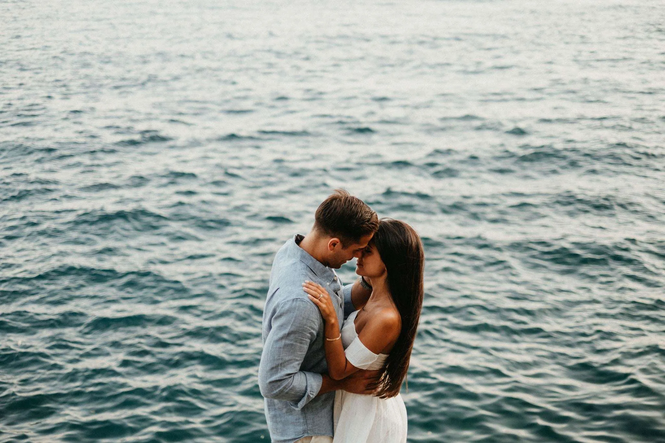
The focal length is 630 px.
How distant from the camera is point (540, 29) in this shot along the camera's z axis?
2848 cm

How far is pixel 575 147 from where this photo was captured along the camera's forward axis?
15.6 meters

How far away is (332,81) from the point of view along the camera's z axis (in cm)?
2238

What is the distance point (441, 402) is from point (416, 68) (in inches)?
688

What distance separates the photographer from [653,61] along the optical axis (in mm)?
22641

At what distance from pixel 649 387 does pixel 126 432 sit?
6.51 meters

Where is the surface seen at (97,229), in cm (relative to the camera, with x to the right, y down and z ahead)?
(-446, 15, 1200)

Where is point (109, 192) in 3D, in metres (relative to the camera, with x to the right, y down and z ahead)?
(-4.71, -0.62, 13.39)

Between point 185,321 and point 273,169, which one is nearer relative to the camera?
point 185,321

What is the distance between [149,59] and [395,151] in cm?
1245

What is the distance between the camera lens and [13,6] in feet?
105

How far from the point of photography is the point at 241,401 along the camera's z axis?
8.00m

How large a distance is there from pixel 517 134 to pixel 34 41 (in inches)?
761

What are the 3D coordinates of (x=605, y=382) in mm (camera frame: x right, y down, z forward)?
(3563, 2100, 8258)

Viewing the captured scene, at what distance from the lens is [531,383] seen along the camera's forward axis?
8.26m

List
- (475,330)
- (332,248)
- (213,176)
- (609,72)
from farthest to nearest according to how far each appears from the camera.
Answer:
(609,72), (213,176), (475,330), (332,248)

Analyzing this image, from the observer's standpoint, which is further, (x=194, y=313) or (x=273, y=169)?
(x=273, y=169)

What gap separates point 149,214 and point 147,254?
5.06 ft

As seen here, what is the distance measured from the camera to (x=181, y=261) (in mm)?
11094

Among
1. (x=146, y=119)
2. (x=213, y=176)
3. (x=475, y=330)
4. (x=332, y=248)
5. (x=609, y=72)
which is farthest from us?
(x=609, y=72)

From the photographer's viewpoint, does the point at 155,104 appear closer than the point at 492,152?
No

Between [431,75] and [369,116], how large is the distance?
508 cm

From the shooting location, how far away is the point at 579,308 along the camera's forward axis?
975 centimetres
